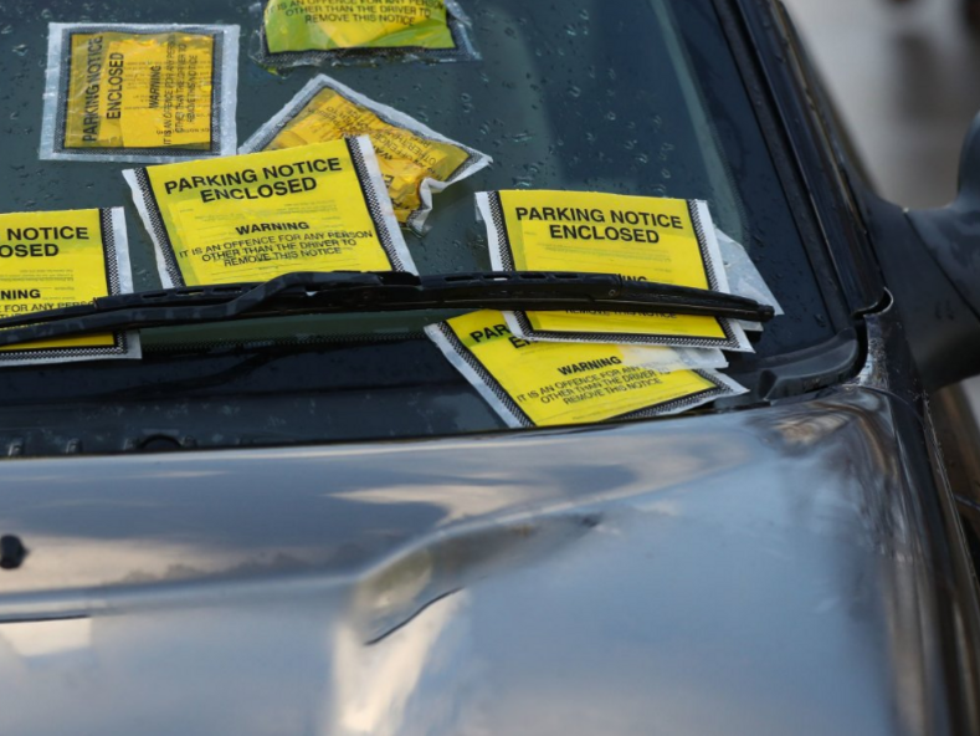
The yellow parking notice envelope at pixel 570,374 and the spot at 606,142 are 0.18 m apart.
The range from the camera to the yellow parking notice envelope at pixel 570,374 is 1.44 m.
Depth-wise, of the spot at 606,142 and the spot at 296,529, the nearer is the spot at 296,529.
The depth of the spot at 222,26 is 1.57 m.
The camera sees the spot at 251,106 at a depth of 1.53 m.
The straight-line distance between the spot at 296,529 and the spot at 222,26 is 0.38 m.
